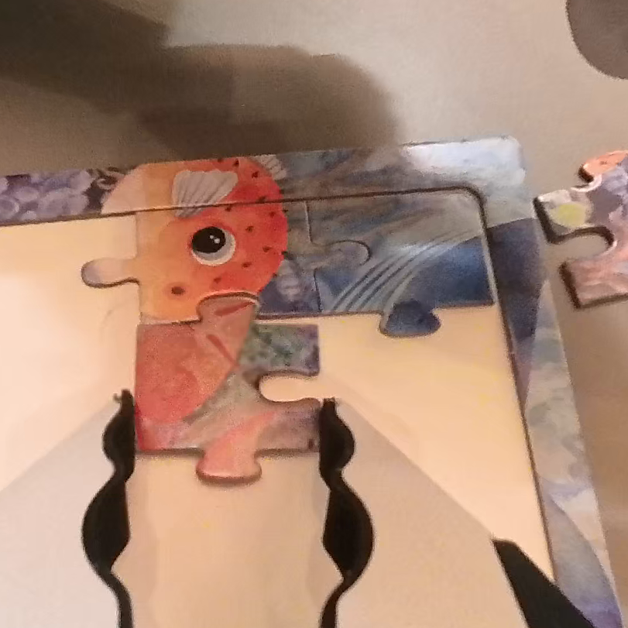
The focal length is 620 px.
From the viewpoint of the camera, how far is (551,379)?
0.560 ft

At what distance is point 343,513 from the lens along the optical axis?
0.335 feet

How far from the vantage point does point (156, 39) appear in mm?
204

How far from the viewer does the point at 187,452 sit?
0.492 ft

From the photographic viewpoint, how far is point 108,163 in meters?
0.18

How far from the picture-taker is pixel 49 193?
0.582 feet

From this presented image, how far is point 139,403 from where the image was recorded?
154mm

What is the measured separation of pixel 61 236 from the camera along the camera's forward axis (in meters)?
0.17

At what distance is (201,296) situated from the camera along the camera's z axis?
168 mm
